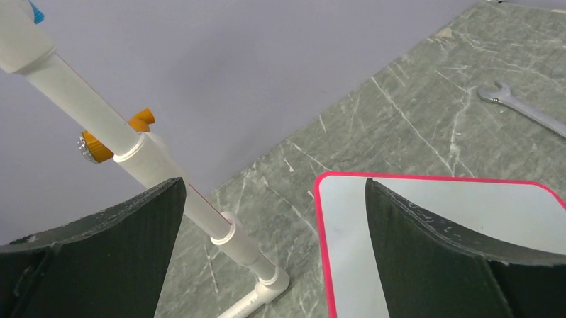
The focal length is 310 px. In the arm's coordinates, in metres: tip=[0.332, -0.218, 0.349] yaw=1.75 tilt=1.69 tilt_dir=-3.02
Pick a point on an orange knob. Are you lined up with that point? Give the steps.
Orange knob: at (96, 153)
Spot straight below the gripper: (354, 299)
Gap right in the image ≈ -0.224 m
Gap up in the image ≈ 0.134 m
Image right, in the arm's axes = (cos(yaw), sin(yaw)) = (cos(1.75), sin(1.75)) = (-0.178, 0.984)
Image up, in the arm's axes = (-sin(yaw), cos(yaw)) = (-0.984, -0.178)
Move = gap right * image right + gap up * image up = -0.224 * (-0.178, 0.984) + 0.134 * (-0.984, -0.178) = (-0.092, -0.244) m
Target = tip + move = (0.332, -0.218) + (-0.092, -0.244) = (0.240, -0.462) m
Distance to move = sqrt((-0.092)^2 + (-0.244)^2) = 0.261 m
Lined up (within 0.02 m)? 0.261 >= 0.02, so no
